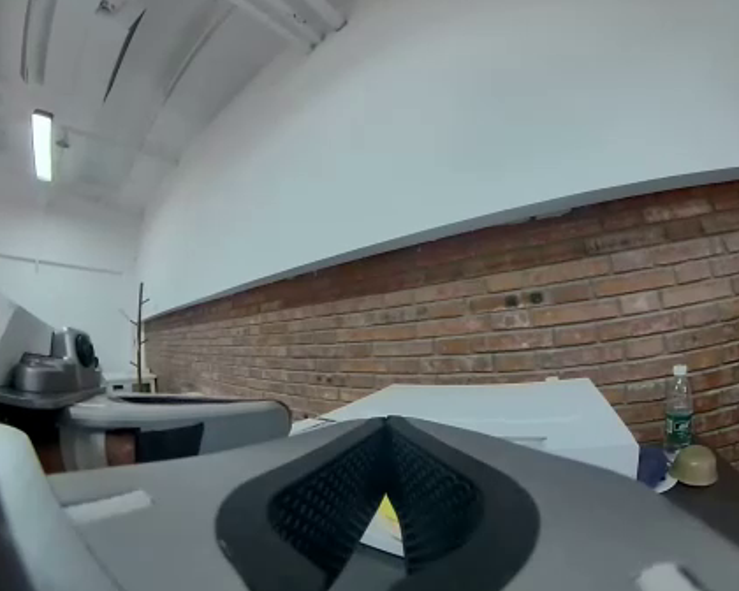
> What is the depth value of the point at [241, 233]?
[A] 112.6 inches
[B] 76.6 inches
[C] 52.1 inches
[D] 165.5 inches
C
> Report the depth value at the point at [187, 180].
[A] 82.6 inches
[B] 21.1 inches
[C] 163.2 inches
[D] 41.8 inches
A
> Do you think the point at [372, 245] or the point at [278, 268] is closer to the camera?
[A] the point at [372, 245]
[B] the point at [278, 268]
A
